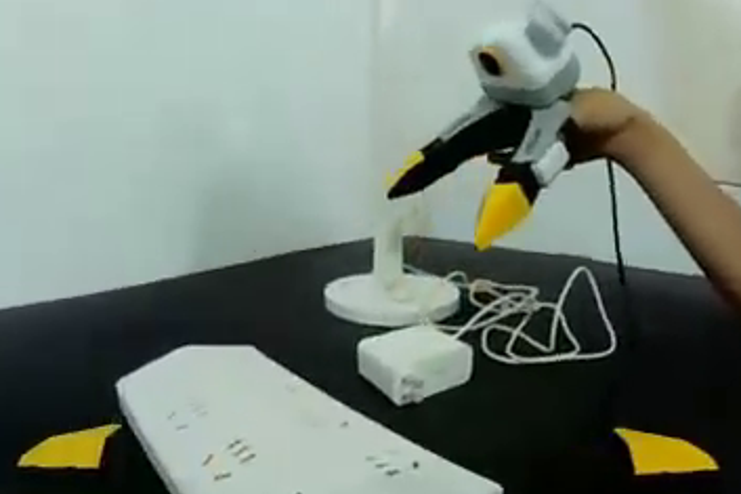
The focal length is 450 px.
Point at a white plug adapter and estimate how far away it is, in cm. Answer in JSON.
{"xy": [410, 364], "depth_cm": 27.8}
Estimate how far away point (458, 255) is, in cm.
70.5
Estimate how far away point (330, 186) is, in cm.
78.2
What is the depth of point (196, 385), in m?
0.223
